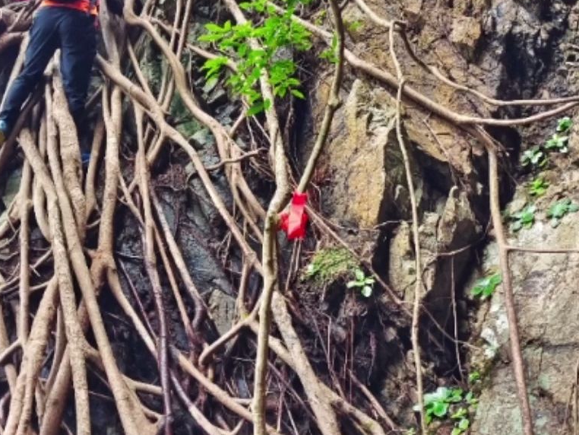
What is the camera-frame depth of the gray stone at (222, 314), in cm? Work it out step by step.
Edge pixels: (218, 288), (222, 334)
Real size across the view ~ 21.8 cm
Apparent size = sqrt((222 - 218)**2 + (334 - 288)**2) = 46 px
Focal length ~ 810 px
Depth = focal length * real size / apparent size = 810 * 21.8 / 46 = 383.9 cm
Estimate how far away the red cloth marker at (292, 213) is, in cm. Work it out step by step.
Edge pixels: (297, 191), (291, 240)
Real size across the view ~ 17.6 cm
Apparent size = sqrt((297 - 291)**2 + (240 - 191)**2) = 49 px
Depth = focal length * real size / apparent size = 810 * 17.6 / 49 = 290.9 cm
